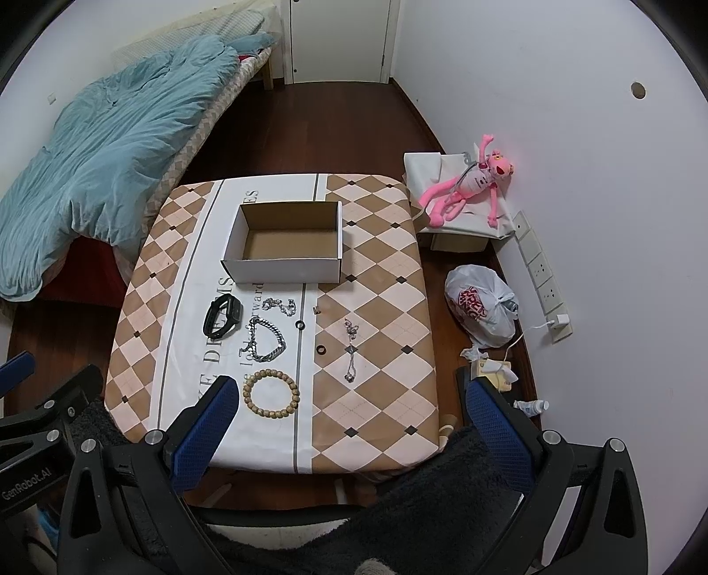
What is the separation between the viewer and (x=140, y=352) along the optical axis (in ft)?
1.183

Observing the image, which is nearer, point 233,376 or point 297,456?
point 297,456

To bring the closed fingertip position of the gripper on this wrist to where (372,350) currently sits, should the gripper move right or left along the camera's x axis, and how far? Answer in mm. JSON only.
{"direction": "right", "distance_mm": 29}

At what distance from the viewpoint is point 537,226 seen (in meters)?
0.694

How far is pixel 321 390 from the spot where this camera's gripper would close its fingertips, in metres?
0.257

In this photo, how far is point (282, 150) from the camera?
1.315 meters

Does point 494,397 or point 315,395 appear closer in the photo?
point 494,397

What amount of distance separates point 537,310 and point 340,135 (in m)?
1.381

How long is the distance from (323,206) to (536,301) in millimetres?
726

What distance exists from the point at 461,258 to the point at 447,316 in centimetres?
26.4

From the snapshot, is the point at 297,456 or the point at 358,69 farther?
the point at 358,69

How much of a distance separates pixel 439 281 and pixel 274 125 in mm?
1417

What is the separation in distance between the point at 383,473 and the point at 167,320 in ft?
1.413

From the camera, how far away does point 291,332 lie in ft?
1.316

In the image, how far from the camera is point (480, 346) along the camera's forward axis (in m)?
0.847

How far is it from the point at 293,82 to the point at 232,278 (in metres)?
2.394

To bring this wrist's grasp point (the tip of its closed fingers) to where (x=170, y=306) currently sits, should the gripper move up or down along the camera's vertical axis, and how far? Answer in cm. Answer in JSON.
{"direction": "up", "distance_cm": 2.5}

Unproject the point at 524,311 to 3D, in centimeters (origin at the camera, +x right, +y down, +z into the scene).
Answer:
(59.0, 3.8, 80.4)

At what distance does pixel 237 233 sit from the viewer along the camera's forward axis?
1.379ft

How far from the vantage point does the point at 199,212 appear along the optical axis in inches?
19.78

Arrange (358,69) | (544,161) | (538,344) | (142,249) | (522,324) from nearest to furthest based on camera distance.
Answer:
(142,249) < (544,161) < (538,344) < (522,324) < (358,69)

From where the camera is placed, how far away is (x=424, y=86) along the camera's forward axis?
50.77 inches

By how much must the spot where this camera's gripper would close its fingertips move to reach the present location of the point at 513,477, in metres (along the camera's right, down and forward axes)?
(0.051, 0.021, -0.066)

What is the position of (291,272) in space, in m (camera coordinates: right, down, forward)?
(-0.092, -0.042, 0.405)

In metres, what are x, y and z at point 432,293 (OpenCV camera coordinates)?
(0.286, -0.023, 0.949)

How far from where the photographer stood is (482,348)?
2.787 ft

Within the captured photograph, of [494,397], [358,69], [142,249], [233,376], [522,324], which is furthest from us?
[358,69]
